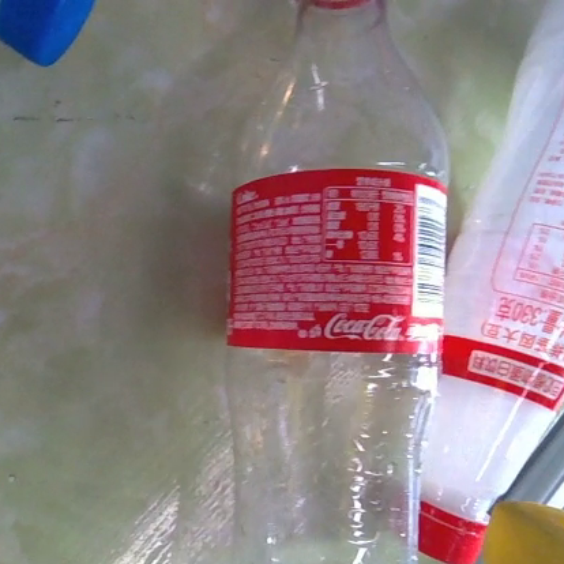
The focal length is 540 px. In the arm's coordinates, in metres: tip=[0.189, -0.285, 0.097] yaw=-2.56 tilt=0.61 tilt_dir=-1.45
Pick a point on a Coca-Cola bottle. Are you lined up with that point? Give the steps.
Coca-Cola bottle: at (337, 252)
Where the gripper would land if it went straight down: (143, 424)
Offset right in the picture ≈ 0.037 m
Offset up in the picture ≈ 0.049 m
Picture right, in the arm's axes = (cos(yaw), sin(yaw)) = (cos(-2.56), sin(-2.56)) = (-0.836, -0.549)
Picture up, in the arm's axes = (-sin(yaw), cos(yaw)) = (0.549, -0.836)
Move = offset right × picture right + offset up × picture up = 0.037 × (-0.836, -0.549) + 0.049 × (0.549, -0.836) = (-0.004, -0.061) m
New position = tip + move = (0.189, -0.285) + (-0.004, -0.061) = (0.185, -0.346) m
Distance to move = √((-0.004)² + (-0.061)²) = 0.061 m
Lined up (within 0.02 m)? 0.061 ≥ 0.02, so no
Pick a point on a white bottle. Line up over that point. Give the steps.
White bottle: at (542, 262)
Where the gripper would land if it went straight down: (143, 424)
Offset right in the picture ≈ 0.117 m
Offset up in the picture ≈ 0.052 m
Picture right, in the arm's axes = (cos(yaw), sin(yaw)) = (cos(-2.56), sin(-2.56)) = (-0.836, -0.549)
Picture up, in the arm's axes = (-sin(yaw), cos(yaw)) = (0.549, -0.836)
Move = offset right × picture right + offset up × picture up = 0.117 × (-0.836, -0.549) + 0.052 × (0.549, -0.836) = (-0.069, -0.108) m
New position = tip + move = (0.189, -0.285) + (-0.069, -0.108) = (0.120, -0.393) m
Distance to move = √((-0.069)² + (-0.108)²) = 0.128 m
Lined up before the move (within 0.02 m)? 0.128 ≥ 0.02, so no
